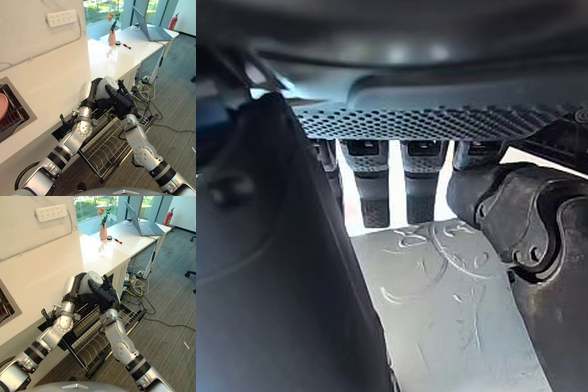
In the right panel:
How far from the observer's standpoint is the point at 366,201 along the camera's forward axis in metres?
0.135

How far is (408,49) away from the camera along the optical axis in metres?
0.051

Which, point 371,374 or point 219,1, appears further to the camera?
point 371,374

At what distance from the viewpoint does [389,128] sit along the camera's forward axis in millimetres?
81

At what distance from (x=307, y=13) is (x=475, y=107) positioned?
0.031m

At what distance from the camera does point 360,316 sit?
6.7cm

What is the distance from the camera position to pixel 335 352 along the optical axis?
0.062 meters

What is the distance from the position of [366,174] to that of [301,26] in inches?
3.08

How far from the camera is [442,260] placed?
0.114 meters

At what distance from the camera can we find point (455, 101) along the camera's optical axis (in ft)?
0.190

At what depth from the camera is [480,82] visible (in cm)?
5.5

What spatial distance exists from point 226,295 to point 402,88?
38 mm

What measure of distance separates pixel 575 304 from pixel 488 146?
5.2 centimetres

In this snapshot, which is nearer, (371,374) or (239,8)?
(239,8)

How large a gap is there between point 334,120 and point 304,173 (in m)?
0.020

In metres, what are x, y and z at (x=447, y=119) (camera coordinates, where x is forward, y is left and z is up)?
(0.076, -0.011, 0.015)

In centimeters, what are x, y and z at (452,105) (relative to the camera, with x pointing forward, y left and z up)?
(5.8, -0.9, 1.4)

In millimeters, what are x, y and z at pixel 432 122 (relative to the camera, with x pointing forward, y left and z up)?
(78, -8, 15)

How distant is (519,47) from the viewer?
0.167 ft
